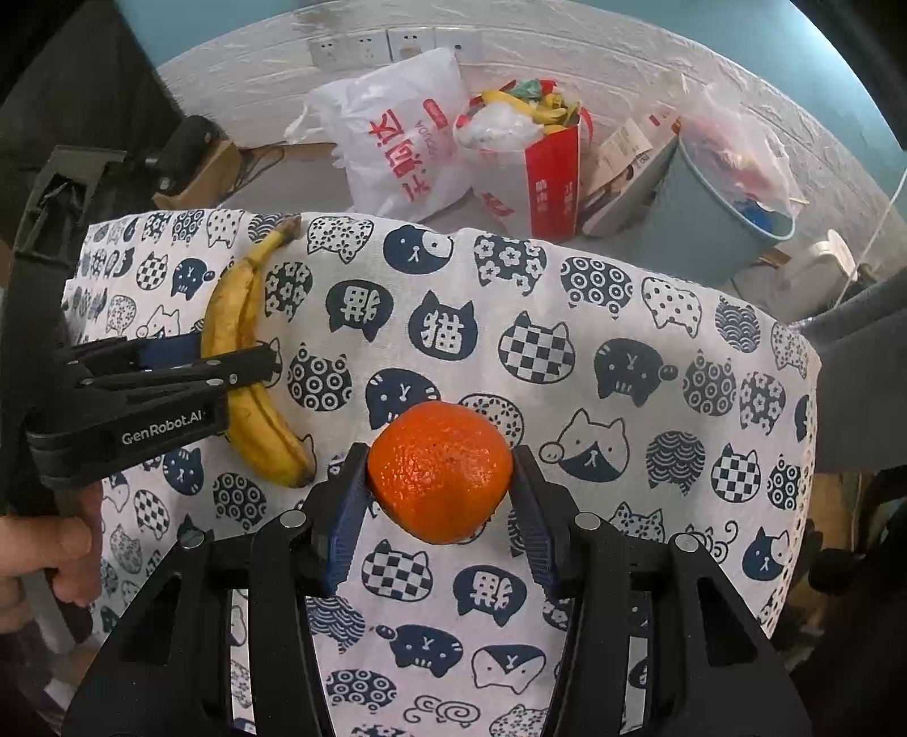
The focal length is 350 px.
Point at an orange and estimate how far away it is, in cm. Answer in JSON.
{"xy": [439, 466], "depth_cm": 9.5}
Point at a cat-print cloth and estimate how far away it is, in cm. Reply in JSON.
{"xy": [653, 395], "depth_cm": 16.0}
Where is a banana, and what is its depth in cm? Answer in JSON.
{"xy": [259, 433], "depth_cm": 15.8}
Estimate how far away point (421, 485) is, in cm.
9.4
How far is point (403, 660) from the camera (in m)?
0.14
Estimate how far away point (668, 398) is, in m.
0.16
